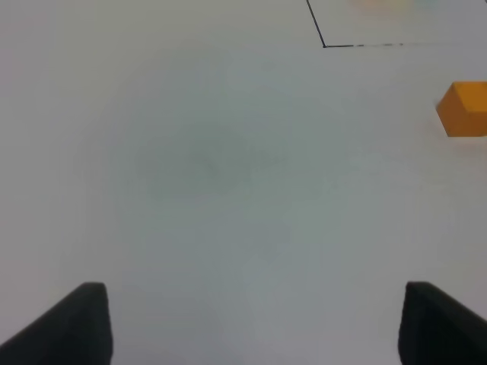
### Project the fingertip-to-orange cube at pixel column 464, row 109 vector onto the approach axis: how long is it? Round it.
Ignoring sideways offset, the orange cube at pixel column 464, row 109 is ahead of the fingertips along the gripper's pointing direction by 32 cm.

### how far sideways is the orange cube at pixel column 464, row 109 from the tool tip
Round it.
The arm's lateral step to align the jaws with the orange cube at pixel column 464, row 109 is 20 cm right.

